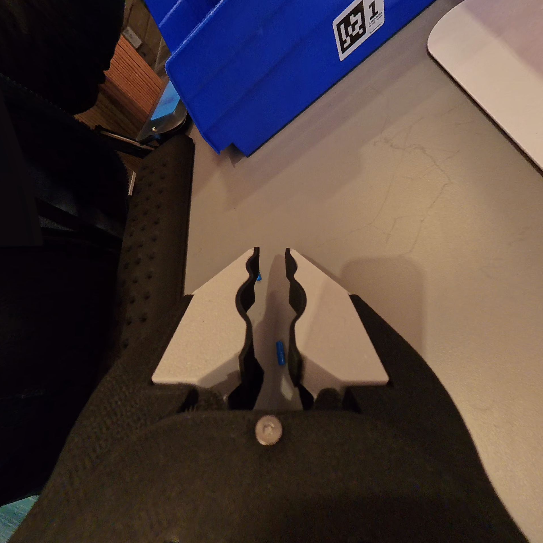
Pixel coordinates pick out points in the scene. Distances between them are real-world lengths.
direct distance pixel column 215, row 97–pixel column 143, row 252: 16.5 centimeters.
pixel column 143, row 252 vs pixel column 421, row 61 farther: Pixel column 143, row 252.
nearer to lens (pixel column 59, row 415 / pixel column 95, row 144): Pixel column 59, row 415.
pixel column 234, row 183 vs pixel column 215, row 97 nearer: Pixel column 215, row 97.
spatial distance pixel column 95, row 144 to pixel column 267, row 137: 22.0 centimeters.
spatial distance pixel column 234, row 183 to pixel column 421, row 61: 18.4 centimeters.
range to pixel column 267, row 137: 23.3 centimeters.
